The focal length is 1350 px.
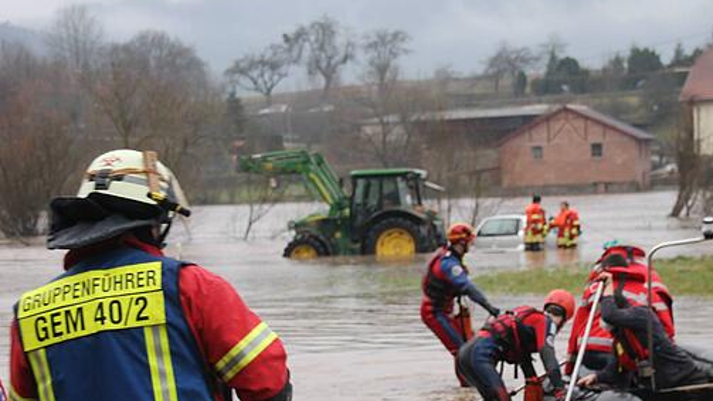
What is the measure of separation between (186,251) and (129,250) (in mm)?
35884

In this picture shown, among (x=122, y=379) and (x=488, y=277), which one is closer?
(x=122, y=379)

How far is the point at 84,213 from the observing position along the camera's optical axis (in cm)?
397

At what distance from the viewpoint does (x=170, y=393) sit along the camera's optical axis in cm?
373

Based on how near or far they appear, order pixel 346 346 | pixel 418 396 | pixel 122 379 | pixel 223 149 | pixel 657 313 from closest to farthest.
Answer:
pixel 122 379 → pixel 657 313 → pixel 418 396 → pixel 346 346 → pixel 223 149

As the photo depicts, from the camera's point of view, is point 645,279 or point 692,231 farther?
point 692,231

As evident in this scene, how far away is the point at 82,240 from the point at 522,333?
7280mm

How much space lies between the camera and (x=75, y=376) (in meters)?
3.82

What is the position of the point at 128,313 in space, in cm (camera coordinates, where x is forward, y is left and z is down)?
(377, 64, 32)

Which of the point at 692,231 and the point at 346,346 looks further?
the point at 692,231

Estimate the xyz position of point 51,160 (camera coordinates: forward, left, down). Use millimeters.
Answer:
(51375, 11553, -1503)

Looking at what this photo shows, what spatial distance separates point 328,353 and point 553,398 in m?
5.73

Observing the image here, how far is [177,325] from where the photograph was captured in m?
3.76

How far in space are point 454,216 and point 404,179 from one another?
600 inches

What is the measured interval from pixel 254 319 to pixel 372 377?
10449mm

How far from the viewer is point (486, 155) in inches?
3114

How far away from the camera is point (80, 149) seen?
5539 cm

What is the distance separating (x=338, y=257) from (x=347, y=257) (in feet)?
1.17

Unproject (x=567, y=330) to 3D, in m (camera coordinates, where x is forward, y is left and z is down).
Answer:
(17.80, -2.79, 1.72)

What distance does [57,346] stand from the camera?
385 cm

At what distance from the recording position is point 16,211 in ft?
168

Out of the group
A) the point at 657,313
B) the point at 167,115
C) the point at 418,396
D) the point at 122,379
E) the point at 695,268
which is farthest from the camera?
the point at 167,115

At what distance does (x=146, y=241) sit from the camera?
4.00m
